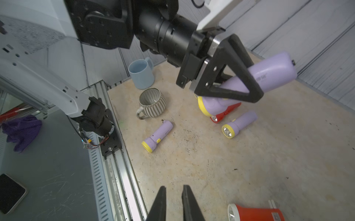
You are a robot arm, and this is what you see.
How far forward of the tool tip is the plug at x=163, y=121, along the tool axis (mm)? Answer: About 345 mm
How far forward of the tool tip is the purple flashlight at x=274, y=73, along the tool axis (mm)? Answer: About 90 mm
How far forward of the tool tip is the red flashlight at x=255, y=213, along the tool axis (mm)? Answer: About 102 mm
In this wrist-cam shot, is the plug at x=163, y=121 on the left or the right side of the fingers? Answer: Left
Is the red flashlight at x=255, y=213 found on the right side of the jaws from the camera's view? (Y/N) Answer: Y
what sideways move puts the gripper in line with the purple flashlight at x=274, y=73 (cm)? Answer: Right 11.5 cm
